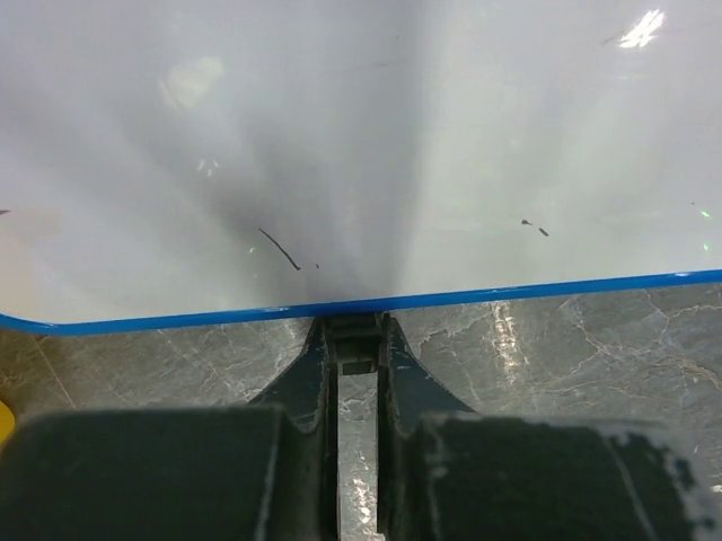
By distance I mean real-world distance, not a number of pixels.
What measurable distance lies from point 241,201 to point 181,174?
0.02 meters

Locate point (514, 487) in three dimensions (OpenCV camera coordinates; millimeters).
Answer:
(11, 16, 32)

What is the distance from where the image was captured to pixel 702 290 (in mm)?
149

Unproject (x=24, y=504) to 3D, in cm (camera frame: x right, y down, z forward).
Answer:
(-2.3, 1.6, 3.0)

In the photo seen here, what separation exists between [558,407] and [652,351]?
39 mm

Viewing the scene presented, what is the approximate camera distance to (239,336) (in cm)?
15.4

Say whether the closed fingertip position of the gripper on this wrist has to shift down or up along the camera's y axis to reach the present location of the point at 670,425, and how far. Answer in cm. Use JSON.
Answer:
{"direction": "down", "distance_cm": 4.0}

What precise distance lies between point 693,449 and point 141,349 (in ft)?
0.53

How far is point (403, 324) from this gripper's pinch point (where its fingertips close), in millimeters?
15

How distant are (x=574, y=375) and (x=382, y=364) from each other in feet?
0.28

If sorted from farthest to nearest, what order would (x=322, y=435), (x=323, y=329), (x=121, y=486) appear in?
(x=323, y=329) → (x=322, y=435) → (x=121, y=486)

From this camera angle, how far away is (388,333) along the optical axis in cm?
13.4

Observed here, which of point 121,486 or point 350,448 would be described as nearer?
point 121,486

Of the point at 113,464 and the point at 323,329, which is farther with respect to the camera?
the point at 323,329

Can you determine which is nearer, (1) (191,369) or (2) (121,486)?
(2) (121,486)

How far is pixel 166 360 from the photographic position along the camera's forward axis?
157mm

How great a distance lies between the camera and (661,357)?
6.22 inches

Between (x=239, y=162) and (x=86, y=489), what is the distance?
0.299 feet

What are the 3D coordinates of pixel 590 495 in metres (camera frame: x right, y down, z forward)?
(0.016, 0.016, 0.031)

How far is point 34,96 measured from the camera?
0.11m

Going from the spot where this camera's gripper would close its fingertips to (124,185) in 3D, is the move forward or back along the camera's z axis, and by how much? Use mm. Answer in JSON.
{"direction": "back", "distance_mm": 38}

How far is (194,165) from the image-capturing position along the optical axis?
0.11 m

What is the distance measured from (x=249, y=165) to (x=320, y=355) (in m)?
0.05

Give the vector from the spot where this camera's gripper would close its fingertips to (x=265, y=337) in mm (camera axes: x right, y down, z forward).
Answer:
(-33, 4, 5)

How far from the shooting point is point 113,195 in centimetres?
11.2

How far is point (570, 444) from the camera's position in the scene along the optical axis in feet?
0.11

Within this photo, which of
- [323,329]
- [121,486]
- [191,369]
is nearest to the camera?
[121,486]
